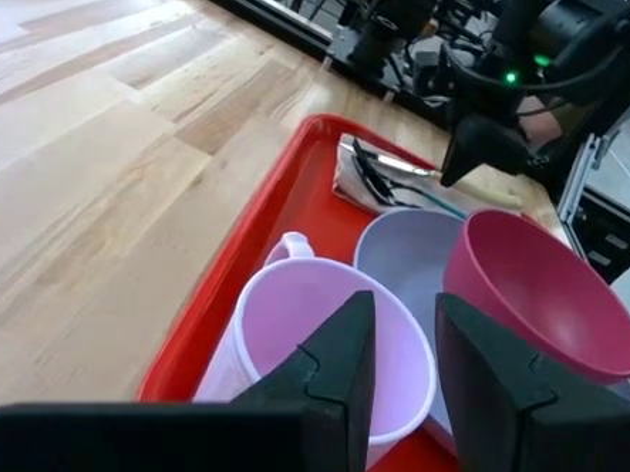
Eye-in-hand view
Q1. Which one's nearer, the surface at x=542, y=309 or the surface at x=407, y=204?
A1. The surface at x=542, y=309 is in front.

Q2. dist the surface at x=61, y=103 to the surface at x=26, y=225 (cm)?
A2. Straight line: 14.0 cm.

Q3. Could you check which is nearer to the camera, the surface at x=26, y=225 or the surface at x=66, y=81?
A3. The closer one is the surface at x=26, y=225.

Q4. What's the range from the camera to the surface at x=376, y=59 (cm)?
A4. 70.4 cm or so.

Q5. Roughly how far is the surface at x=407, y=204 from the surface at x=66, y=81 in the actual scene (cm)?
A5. I get 31.9 cm.

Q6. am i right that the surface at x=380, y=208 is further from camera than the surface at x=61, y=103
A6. yes

